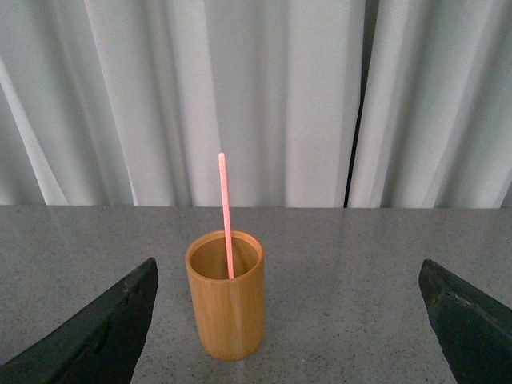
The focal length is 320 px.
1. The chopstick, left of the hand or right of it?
Left.
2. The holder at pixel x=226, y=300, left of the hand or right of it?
Left.
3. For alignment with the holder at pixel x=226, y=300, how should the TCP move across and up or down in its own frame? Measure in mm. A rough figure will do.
Left by 38mm and down by 172mm.
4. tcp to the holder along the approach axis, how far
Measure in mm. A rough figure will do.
140mm.
